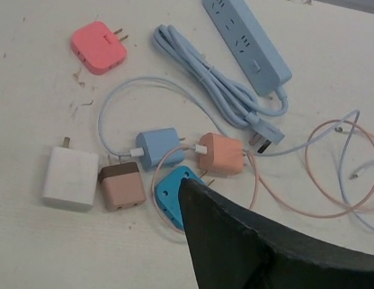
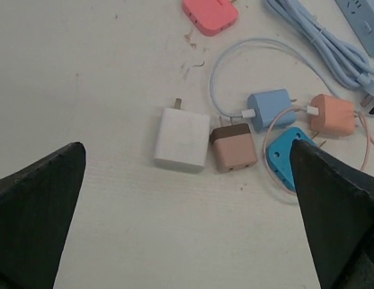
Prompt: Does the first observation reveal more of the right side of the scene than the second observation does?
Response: Yes.

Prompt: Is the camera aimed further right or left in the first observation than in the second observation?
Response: Right.

